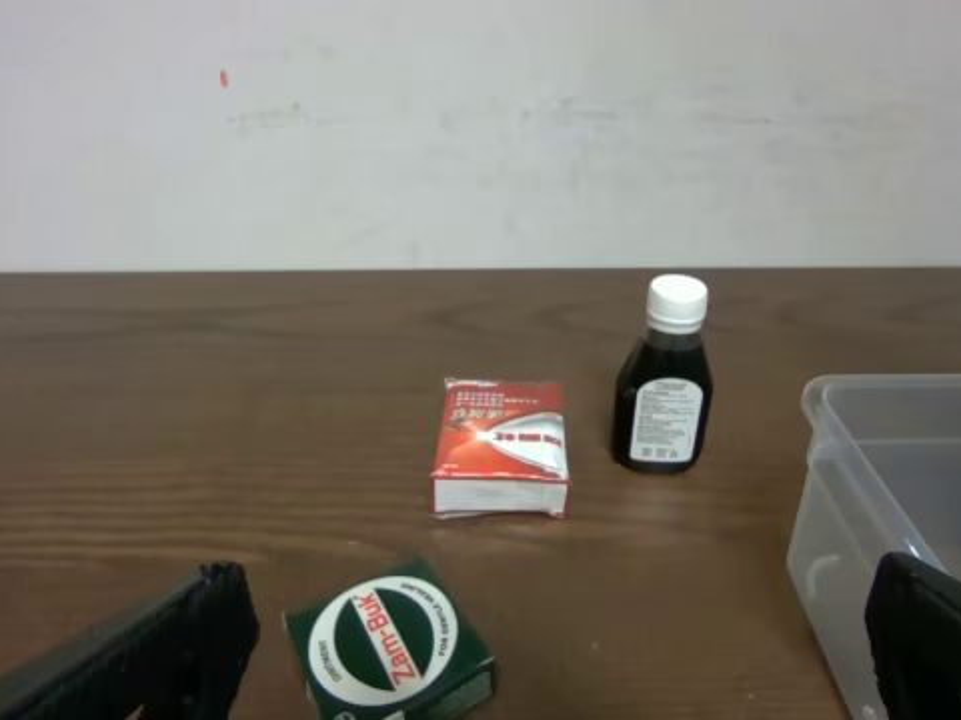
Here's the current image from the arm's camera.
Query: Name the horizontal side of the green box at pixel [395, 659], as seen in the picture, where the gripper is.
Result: Right
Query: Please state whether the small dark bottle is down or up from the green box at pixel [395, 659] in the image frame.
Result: Up
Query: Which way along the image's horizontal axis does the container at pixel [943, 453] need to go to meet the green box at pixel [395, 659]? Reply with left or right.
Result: Left
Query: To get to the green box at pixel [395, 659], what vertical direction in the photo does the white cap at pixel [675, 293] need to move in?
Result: Down
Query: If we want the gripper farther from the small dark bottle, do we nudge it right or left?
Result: Left
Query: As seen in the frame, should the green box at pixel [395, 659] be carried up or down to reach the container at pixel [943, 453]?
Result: Up
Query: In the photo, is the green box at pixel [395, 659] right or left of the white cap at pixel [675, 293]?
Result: Left
